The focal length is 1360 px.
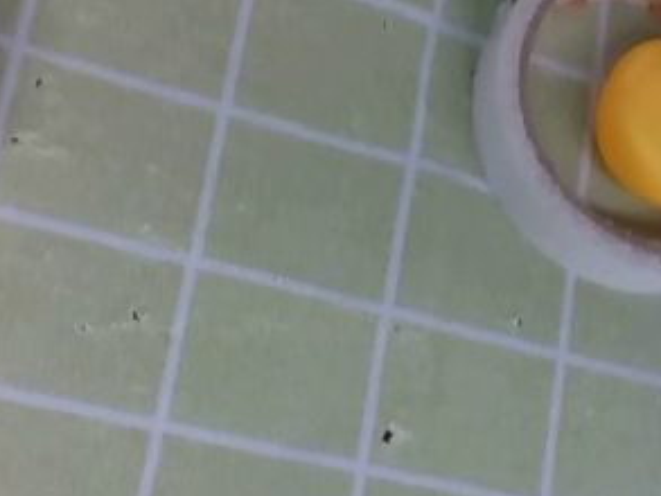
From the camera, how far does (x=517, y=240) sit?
0.371 metres

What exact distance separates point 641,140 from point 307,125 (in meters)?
0.091

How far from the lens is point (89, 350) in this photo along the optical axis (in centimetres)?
32.6

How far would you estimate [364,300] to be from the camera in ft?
1.152

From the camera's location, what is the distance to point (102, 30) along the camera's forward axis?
14.04 inches

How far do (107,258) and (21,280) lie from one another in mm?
21

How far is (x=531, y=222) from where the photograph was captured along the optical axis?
0.365 m

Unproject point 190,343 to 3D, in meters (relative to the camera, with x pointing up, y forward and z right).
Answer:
(-0.023, 0.334, -0.034)

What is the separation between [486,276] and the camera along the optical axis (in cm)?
36.4

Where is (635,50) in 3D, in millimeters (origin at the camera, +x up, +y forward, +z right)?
(56, 386, 86)

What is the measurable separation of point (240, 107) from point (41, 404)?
0.309 feet

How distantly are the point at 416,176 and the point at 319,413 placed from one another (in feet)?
0.239

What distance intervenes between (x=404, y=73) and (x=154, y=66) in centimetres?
6.8

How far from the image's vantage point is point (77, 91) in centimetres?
34.9

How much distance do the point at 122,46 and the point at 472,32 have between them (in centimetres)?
9.8

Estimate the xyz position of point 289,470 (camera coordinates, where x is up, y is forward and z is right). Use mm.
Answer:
(-54, 330, -10)

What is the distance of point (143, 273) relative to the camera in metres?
0.337

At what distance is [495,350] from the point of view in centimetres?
35.7
